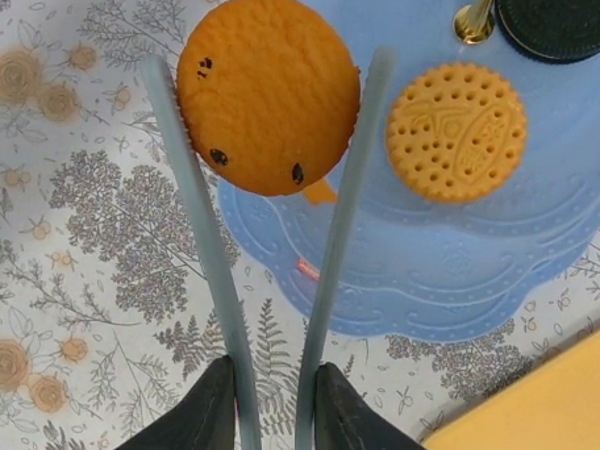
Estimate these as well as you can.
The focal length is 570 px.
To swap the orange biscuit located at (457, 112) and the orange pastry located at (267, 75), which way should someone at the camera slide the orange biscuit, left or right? left
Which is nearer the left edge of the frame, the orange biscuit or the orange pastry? the orange pastry
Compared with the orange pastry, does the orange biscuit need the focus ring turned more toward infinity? yes
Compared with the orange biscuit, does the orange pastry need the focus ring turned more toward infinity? no
